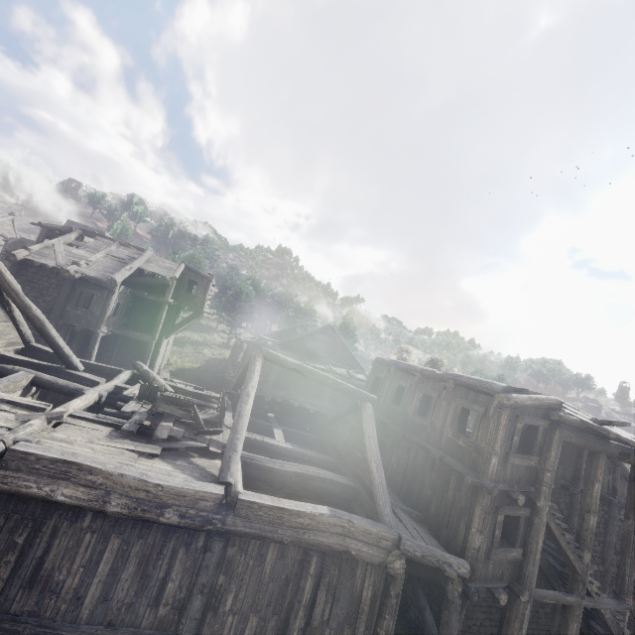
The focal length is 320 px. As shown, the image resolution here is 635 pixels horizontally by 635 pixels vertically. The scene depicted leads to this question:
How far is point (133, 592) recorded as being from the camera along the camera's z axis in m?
6.68

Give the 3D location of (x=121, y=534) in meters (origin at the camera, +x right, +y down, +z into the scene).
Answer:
(-4.15, 4.59, 6.72)

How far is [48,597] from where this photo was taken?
629 centimetres

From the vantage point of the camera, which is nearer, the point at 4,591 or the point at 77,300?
the point at 4,591

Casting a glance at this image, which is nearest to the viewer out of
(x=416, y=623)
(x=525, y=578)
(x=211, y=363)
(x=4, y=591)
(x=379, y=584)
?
(x=4, y=591)

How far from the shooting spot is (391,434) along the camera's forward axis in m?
14.8

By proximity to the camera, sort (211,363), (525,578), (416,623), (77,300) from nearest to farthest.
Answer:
(525,578), (416,623), (77,300), (211,363)

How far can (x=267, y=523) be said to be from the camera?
24.5 ft

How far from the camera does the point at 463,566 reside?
8.70 meters

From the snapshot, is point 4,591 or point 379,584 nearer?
point 4,591

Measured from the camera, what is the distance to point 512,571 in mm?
9844

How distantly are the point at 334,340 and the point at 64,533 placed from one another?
884 inches

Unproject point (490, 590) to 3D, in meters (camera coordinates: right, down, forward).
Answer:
(5.10, 8.05, 9.35)

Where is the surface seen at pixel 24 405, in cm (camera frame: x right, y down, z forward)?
(-775, 232, 839)

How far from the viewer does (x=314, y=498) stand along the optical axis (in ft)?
33.5

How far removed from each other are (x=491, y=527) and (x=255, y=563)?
714 cm

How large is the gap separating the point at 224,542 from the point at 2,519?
14.1 ft

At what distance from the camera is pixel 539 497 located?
987cm

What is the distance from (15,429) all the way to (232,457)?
15.6 ft

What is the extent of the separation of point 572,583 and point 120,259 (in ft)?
88.8

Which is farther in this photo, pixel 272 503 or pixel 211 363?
pixel 211 363

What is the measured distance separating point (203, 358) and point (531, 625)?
31146 millimetres

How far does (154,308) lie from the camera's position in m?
23.7
